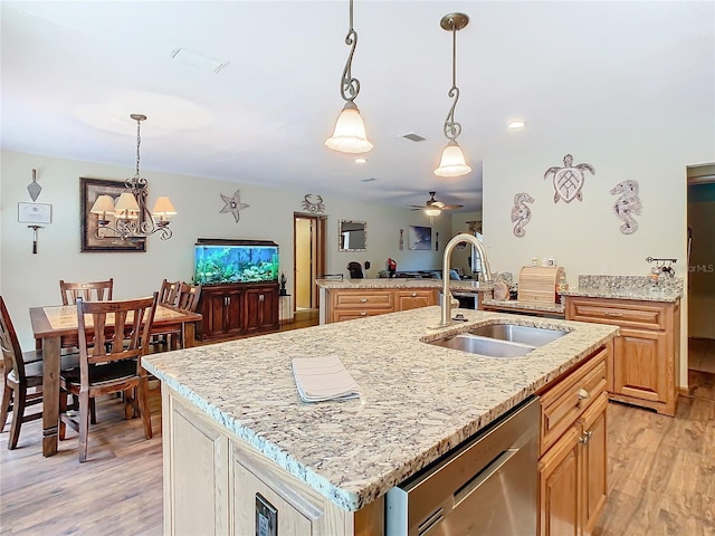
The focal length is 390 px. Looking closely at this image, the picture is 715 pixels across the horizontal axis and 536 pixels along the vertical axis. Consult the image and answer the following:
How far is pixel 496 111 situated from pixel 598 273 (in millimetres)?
1936

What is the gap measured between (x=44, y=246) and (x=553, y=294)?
556 cm

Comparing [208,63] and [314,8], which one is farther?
[208,63]

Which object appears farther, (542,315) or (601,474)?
(542,315)

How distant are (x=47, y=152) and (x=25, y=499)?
385 cm

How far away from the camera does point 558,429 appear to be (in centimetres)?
127

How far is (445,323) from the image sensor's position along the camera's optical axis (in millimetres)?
1882

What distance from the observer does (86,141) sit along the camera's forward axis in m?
3.83

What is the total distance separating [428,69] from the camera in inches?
91.1

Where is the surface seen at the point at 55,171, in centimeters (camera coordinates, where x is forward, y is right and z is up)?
(449, -352, 113)

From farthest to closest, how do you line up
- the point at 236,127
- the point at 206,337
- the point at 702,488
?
1. the point at 206,337
2. the point at 236,127
3. the point at 702,488

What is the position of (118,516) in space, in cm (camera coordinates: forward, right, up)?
(186, -115, -120)

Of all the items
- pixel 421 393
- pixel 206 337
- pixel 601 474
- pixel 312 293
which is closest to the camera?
pixel 421 393

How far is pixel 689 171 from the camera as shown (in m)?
3.46

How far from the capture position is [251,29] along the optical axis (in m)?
1.91

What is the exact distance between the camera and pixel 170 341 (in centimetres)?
370

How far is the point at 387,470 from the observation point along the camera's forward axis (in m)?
0.63

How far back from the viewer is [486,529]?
91 cm

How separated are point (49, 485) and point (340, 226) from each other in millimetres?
6219

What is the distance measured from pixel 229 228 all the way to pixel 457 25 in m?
4.92

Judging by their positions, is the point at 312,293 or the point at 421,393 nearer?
the point at 421,393

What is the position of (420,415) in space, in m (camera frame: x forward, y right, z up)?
(0.85, 0.14, -0.33)

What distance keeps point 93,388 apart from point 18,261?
9.84 feet
